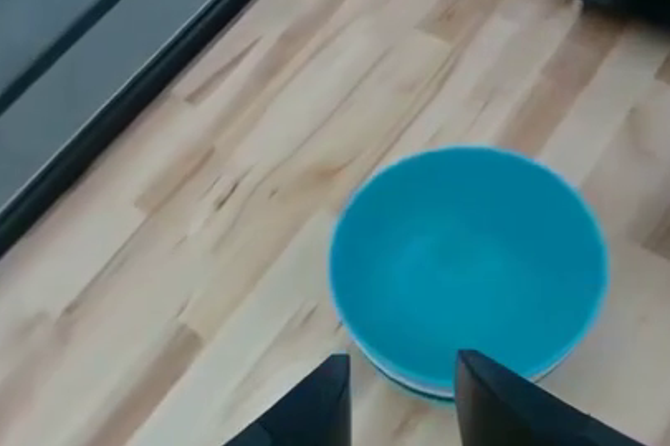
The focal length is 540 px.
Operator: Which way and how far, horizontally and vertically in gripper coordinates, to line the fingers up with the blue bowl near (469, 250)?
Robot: 6.5 cm right, 4.2 cm down.
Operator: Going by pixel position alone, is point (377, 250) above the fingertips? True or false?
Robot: True.
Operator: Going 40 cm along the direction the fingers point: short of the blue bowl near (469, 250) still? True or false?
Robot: False.
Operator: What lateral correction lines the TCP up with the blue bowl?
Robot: 6.5 cm right.
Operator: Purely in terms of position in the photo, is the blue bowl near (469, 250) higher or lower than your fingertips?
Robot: Higher.
